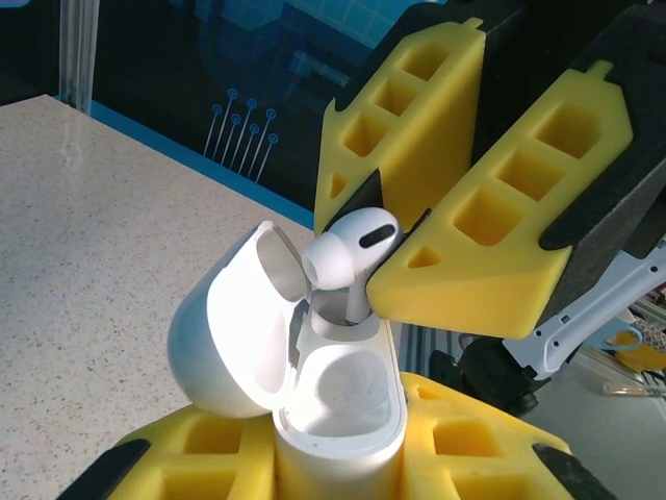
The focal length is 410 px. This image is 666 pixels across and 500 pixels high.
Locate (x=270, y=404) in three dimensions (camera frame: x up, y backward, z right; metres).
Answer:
(-0.025, -0.065, -0.010)

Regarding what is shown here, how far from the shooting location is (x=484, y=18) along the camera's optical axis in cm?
9.5

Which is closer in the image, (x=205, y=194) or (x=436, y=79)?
(x=436, y=79)

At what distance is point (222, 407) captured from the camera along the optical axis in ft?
0.20

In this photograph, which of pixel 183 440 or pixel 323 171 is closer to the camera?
pixel 183 440

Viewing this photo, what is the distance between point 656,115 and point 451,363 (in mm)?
566

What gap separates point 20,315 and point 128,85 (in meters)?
0.49

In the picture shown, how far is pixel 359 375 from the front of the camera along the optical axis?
0.07 metres

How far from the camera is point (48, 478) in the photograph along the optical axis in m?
0.31

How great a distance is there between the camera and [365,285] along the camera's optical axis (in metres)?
0.09

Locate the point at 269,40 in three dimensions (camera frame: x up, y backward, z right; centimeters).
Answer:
(32.9, -63.4, -10.1)

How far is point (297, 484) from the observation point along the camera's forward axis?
63mm

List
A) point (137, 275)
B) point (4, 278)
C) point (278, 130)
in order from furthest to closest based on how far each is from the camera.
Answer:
point (278, 130) → point (137, 275) → point (4, 278)

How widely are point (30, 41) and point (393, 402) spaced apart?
2.635ft

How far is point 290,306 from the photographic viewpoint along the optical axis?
3.19 inches

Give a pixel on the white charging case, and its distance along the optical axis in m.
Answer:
[338,418], 0.067 m

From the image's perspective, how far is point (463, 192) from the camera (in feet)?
0.27

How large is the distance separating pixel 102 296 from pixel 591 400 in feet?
2.53
